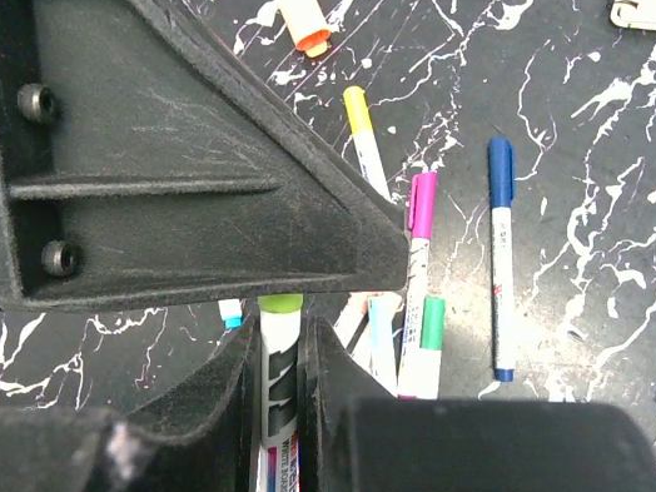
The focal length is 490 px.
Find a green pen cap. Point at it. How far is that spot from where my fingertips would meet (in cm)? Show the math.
Where the fingertips would meet: pixel (285, 325), depth: about 14.9 cm
Green pen cap: pixel (435, 306), depth: about 28.7 cm
Forward = object depth - fingertip depth = 28.7 - 14.9 = 13.8 cm
Right of the fingertips: about 7.9 cm
Down from the fingertips: about 0.4 cm
Distance = sqrt(forward^2 + right^2 + down^2) = sqrt(13.8^2 + 7.9^2 + 0.4^2) = 15.9 cm
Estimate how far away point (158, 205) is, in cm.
10.0
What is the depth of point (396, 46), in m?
0.316
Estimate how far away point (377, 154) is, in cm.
30.4
